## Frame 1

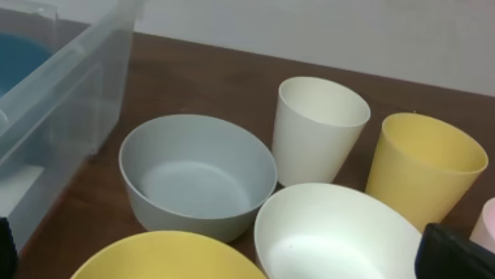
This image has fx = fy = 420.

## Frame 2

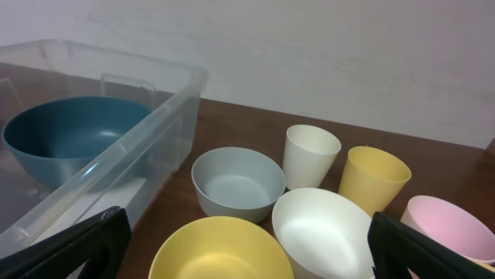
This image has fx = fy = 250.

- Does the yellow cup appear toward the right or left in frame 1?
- right
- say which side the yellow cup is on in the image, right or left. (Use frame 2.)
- right
